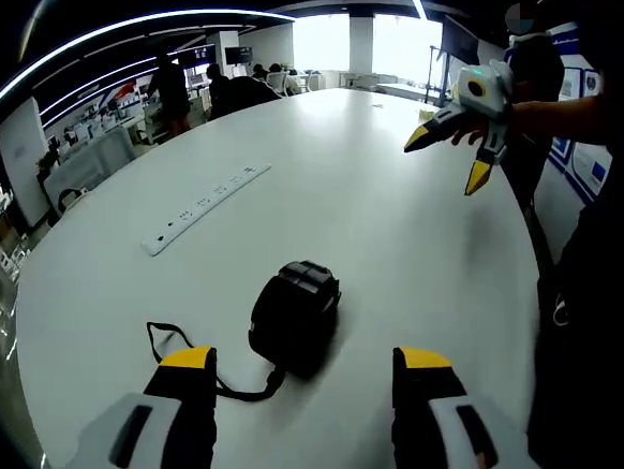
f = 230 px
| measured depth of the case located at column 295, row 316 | 0.141 m |
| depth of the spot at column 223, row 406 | 0.147 m |
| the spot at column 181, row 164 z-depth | 0.523 m |
